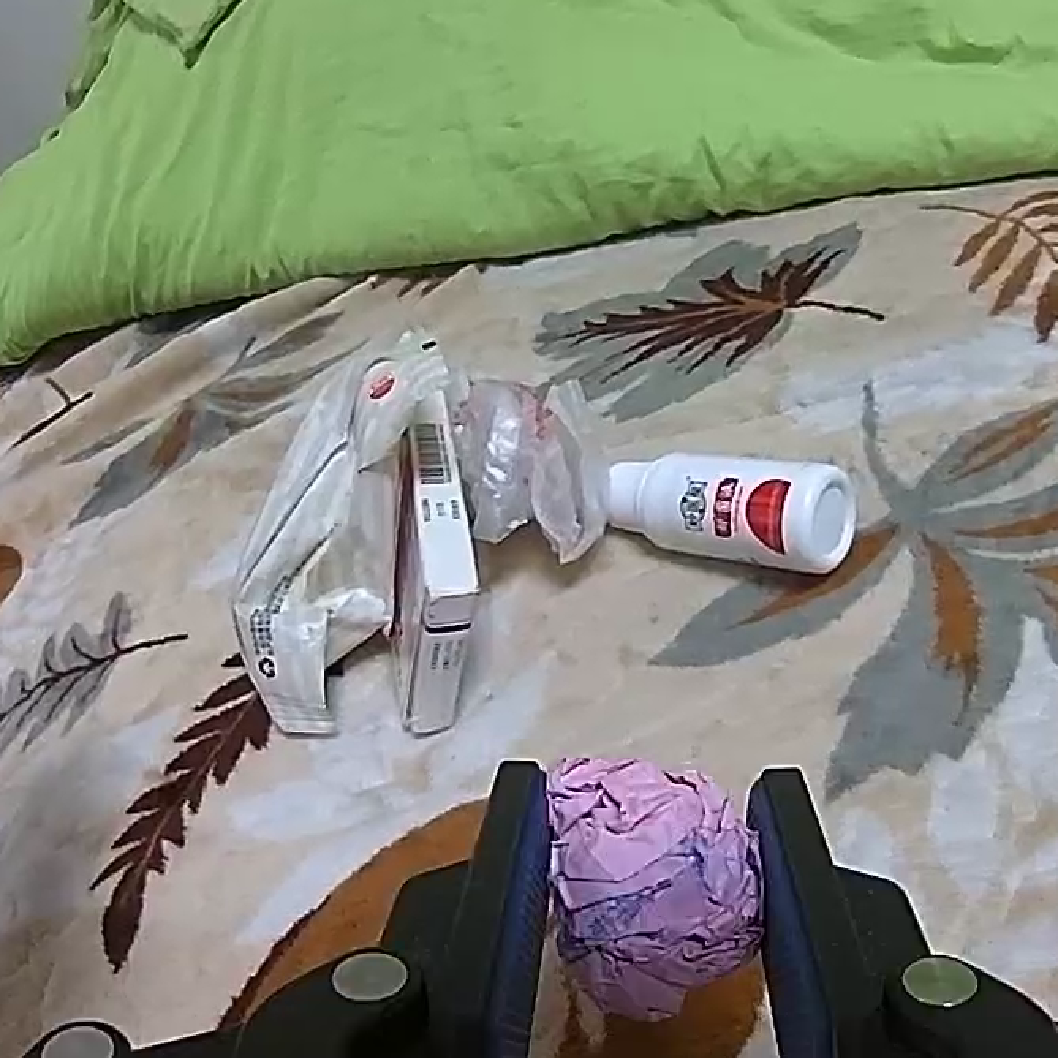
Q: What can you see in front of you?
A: My gripper is holding a crumpled paper ball above a leaf-patterned blanket, where a bottle, a narrow box and some plastic packaging lie near a green cloth.
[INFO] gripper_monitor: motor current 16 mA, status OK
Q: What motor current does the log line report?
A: 16 mA
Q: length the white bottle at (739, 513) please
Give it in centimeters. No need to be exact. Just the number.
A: 8
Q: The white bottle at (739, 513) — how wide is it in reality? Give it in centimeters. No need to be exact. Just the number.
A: 3
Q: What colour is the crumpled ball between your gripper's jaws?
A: Pink-purple.
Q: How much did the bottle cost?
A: I can't tell from the photo.
